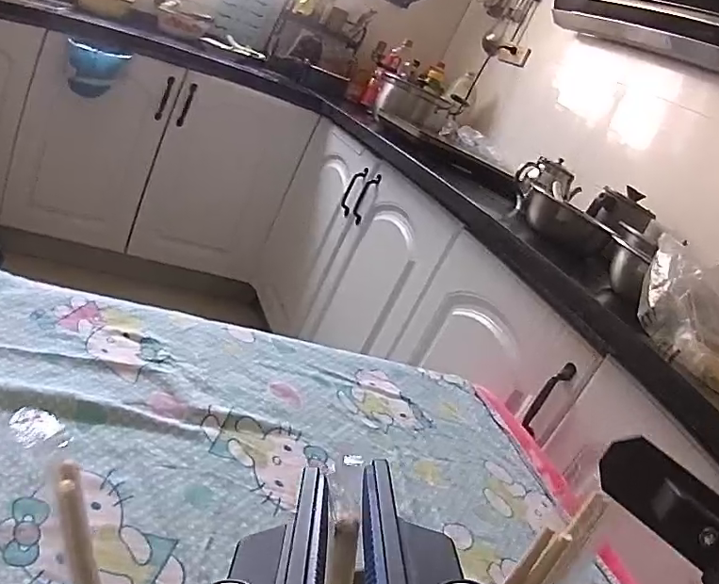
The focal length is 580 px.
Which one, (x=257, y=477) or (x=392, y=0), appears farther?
(x=392, y=0)

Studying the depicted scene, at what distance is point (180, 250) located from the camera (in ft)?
5.673

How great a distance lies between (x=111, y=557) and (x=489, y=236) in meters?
0.754

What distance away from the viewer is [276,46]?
192.8 cm

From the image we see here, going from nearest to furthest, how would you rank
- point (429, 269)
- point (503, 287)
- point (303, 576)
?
point (303, 576), point (503, 287), point (429, 269)

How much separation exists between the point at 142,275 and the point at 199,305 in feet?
0.663

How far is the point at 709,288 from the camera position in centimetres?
61.9

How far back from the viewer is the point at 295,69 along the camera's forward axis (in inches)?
74.31

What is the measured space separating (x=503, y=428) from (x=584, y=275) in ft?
0.943

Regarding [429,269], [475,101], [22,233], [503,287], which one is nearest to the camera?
[503,287]

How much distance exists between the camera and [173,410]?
0.428 m

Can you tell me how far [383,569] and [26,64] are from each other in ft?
5.360

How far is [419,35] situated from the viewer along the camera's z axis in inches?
84.43

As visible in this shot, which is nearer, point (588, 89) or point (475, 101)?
point (588, 89)

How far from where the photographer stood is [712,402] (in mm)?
522

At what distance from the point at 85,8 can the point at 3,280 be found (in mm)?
1488

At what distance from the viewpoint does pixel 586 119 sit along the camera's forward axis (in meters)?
1.535

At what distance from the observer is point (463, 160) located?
4.457 feet

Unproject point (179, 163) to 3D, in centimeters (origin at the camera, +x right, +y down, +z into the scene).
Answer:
(-50.9, -37.6, 158.4)

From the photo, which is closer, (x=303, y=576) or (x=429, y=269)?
(x=303, y=576)

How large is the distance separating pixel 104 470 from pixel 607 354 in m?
0.589

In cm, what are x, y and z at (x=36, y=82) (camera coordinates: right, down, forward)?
(-85.3, -58.6, 131.8)

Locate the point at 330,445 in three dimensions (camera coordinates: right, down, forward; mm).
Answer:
(-25, 131, 486)
